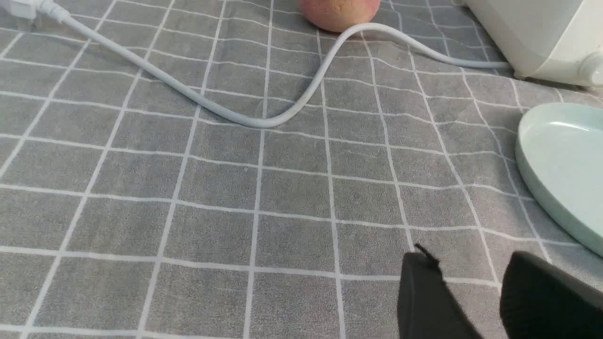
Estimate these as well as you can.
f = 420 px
farther from camera: pixel (x=479, y=308) or pixel (x=344, y=60)?
Answer: pixel (x=344, y=60)
If I'm looking through this camera, how far away is pixel (x=68, y=279) in centimeters? Just the number.
Answer: 19.9
From where this photo was taken, how far away is pixel (x=413, y=289) in centimeters? Just the number.
Answer: 9.6
How far does pixel (x=195, y=60) lie from the point of view of this shot in centimeters? Just the number.
Answer: 34.2
Which one's further back, pixel (x=321, y=80) or pixel (x=100, y=125)?
Answer: pixel (x=321, y=80)
Could you work out the distance between pixel (x=413, y=289) and pixel (x=321, y=80) in centimeters? Just the number.
Answer: 28.0
